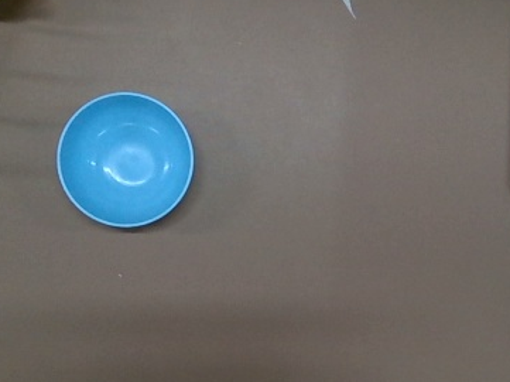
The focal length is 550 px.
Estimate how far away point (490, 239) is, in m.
0.634
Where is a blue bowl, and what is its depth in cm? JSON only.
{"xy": [125, 147], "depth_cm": 57.9}
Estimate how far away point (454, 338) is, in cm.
63.3
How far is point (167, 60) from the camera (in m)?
0.594
